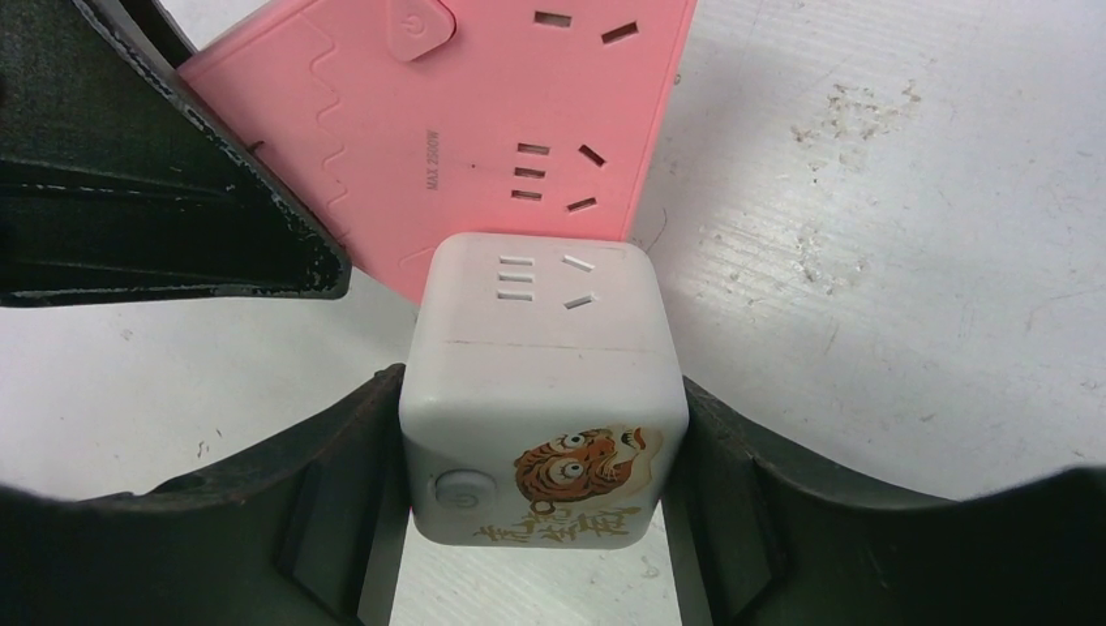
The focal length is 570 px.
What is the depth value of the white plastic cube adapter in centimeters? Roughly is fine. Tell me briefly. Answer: Depth: 10cm.
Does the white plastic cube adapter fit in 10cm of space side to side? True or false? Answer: True.
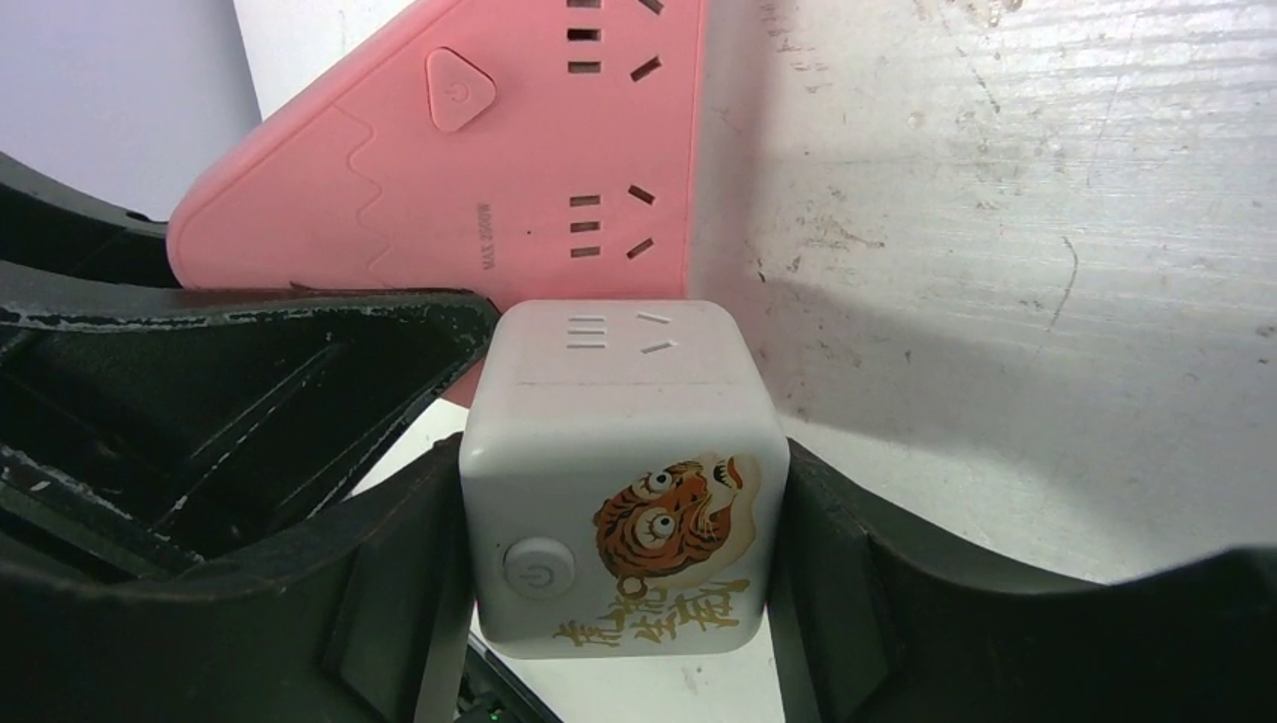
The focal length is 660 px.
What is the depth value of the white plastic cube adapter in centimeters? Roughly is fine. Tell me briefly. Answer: Depth: 11cm.
